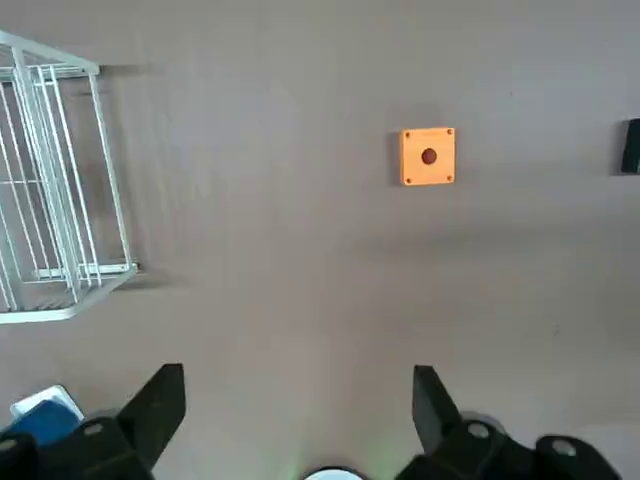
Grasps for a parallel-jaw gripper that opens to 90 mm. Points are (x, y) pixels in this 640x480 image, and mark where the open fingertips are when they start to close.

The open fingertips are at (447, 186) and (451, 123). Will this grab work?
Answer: Yes

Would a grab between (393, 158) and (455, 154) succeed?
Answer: Yes

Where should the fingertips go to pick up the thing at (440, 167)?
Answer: [[424, 185], [426, 125]]

